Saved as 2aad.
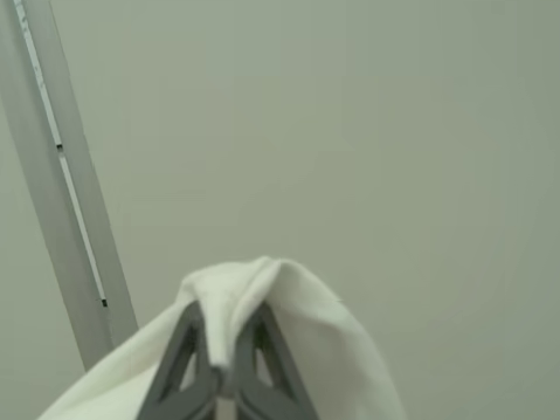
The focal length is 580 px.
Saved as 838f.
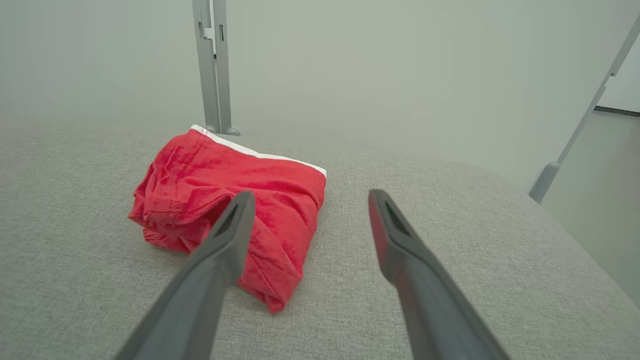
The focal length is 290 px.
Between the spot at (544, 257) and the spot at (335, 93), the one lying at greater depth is the spot at (335, 93).
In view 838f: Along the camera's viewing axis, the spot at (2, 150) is 13.0 in out.
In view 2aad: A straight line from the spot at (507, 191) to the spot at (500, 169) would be 0.8 in long.
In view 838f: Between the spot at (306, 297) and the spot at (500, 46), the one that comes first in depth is the spot at (306, 297).
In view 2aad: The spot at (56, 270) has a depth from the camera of 23.8 in.
